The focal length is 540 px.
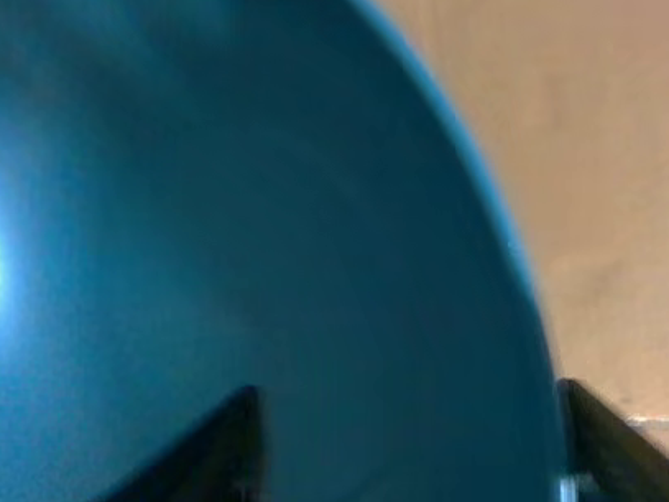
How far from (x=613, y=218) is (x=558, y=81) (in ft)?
0.27

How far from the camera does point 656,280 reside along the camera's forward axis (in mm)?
271

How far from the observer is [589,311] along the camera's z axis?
29.2 centimetres

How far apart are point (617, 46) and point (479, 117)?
0.08 m

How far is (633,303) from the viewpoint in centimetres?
27.9

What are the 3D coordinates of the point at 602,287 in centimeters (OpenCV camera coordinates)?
(15.1, 2.1, 28.6)

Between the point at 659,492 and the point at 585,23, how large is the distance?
270 mm

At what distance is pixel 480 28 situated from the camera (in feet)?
0.96

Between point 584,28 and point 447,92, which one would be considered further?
point 447,92

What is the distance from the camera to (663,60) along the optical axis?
0.816 ft

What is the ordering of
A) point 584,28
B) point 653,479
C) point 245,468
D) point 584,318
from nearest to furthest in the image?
point 653,479
point 245,468
point 584,28
point 584,318

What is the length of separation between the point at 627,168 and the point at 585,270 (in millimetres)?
61

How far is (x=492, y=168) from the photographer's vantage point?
0.30 m

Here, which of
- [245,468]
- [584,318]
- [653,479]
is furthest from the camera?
[584,318]

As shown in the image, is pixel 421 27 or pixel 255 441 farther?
pixel 421 27

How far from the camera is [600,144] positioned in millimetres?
272

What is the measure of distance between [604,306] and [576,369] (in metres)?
0.04

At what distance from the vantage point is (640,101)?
0.846 ft

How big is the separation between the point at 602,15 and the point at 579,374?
201 millimetres

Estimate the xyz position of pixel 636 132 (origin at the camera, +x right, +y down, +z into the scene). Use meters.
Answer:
(0.159, -0.062, 0.262)

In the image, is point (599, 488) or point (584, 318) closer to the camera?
point (599, 488)

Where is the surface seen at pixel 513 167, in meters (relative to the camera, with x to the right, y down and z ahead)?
(0.104, -0.049, 0.298)

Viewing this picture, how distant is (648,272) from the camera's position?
272 mm
